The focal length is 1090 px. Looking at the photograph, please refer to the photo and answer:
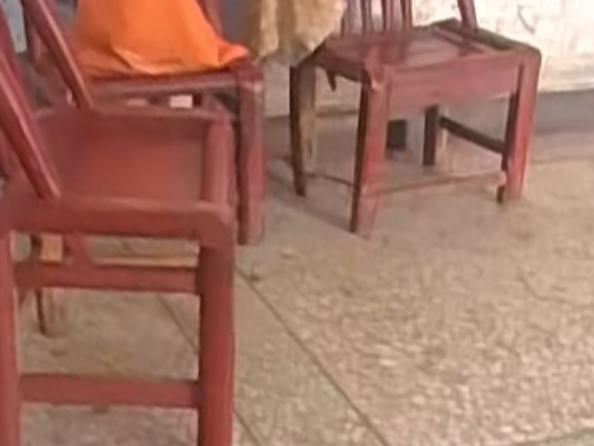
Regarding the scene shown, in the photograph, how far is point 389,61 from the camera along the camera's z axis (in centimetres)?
185.3

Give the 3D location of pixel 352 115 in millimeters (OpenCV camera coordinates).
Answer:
(104, -201, 2043)

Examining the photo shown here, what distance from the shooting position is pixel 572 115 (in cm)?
240.6

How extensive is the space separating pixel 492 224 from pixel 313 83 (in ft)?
1.381

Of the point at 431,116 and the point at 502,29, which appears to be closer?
the point at 431,116

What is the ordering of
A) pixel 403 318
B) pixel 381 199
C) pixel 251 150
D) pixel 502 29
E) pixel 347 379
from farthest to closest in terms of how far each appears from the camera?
pixel 502 29, pixel 381 199, pixel 251 150, pixel 403 318, pixel 347 379

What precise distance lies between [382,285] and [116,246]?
0.665m

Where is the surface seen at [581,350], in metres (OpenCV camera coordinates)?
(0.401, 0.180, 1.582)

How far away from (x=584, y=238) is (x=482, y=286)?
0.263 metres

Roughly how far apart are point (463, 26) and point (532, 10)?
22.5cm

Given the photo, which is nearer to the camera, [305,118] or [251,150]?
[251,150]

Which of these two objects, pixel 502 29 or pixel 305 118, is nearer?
pixel 305 118

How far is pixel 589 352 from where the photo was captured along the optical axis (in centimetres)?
157.1

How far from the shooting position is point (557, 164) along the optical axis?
2.248m

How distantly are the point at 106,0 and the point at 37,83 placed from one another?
8.25 inches

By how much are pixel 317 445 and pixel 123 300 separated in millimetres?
416

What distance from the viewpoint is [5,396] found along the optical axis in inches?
47.23

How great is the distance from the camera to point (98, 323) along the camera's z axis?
1602 mm

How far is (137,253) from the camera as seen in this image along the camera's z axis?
114.9 cm

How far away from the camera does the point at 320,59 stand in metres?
1.980

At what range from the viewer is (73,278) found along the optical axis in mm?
1178

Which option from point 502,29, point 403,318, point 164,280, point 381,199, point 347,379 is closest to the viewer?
point 164,280

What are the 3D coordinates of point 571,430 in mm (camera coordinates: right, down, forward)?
(340, 257, 1395)
